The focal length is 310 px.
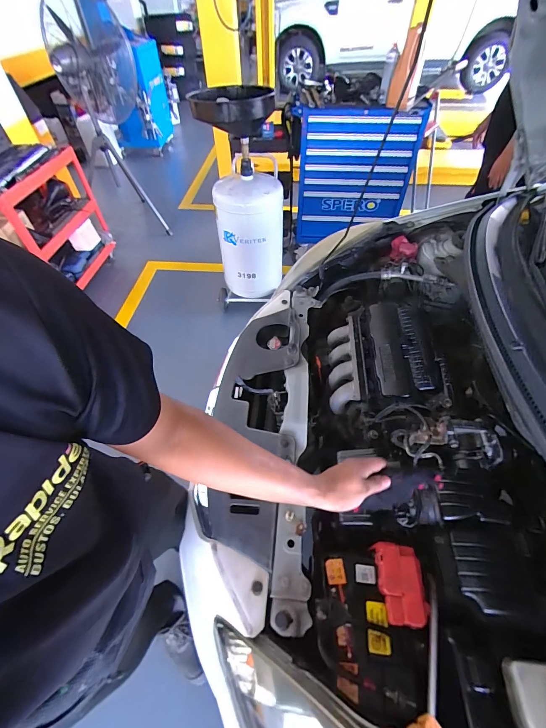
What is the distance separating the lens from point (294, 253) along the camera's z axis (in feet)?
7.355

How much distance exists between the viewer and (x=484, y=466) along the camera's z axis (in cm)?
58.9

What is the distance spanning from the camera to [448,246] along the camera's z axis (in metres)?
0.985

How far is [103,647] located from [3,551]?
34.4cm

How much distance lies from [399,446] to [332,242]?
72.1cm

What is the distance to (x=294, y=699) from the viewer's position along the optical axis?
47.8 cm

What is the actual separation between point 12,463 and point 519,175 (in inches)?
48.21

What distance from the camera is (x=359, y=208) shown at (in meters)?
1.941

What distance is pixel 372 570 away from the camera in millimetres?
556

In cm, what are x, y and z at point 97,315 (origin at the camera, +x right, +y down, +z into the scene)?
(-15.2, -4.2, 27.2)

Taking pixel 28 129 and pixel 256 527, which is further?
pixel 28 129

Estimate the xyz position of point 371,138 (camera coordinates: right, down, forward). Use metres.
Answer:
(0.503, -1.147, 1.601)

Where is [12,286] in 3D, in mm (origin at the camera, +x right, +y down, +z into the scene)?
(-155, -46, 187)

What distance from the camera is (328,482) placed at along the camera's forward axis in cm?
47.8

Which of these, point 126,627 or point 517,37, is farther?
point 517,37

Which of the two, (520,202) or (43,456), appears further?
(520,202)

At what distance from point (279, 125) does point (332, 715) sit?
2366mm

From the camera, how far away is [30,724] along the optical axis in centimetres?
38.6

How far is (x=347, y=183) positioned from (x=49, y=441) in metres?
2.073

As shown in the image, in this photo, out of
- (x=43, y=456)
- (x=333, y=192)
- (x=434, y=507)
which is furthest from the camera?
(x=333, y=192)

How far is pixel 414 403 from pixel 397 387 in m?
0.054

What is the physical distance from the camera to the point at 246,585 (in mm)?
567

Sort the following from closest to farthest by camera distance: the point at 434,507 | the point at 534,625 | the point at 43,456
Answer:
1. the point at 43,456
2. the point at 534,625
3. the point at 434,507
